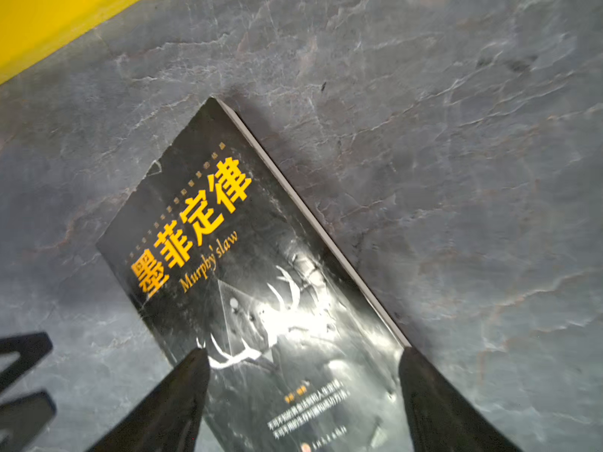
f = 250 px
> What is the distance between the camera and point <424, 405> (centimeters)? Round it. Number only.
7
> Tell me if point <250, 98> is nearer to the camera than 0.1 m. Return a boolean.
false
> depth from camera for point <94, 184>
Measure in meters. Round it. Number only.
0.21
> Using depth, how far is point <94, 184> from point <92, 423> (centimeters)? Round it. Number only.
19
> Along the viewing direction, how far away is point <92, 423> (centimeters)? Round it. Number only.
23
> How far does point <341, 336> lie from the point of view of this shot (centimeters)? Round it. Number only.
15
